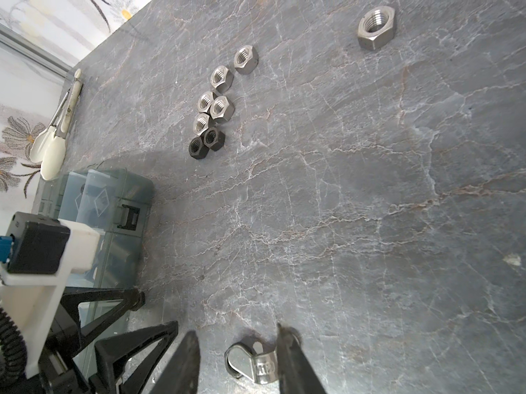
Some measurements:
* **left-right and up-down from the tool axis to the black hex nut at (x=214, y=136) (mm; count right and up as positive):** -20, 32
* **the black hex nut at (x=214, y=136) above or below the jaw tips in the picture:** above
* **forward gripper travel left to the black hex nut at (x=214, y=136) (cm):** 20.8
